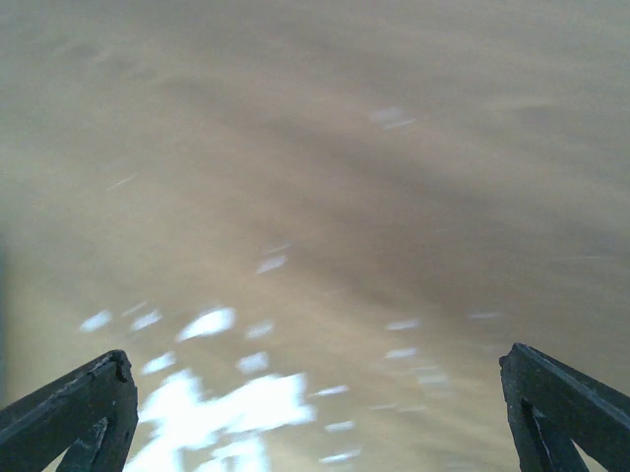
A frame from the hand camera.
Operator: Which sits closer to the camera, point 479,222 or point 453,437, in this frame? Answer in JSON.
Robot: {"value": "point 453,437"}
Operator: Range to point 144,430 in metres? Answer in JSON.
Robot: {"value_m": 0.217}
Operator: At what distance from the camera does point 157,395 appear in metres? Answer in JSON.
Robot: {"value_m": 0.221}
Operator: How much more distant than point 483,181 is point 5,118 in metres? Answer in JSON.
Robot: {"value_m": 0.063}
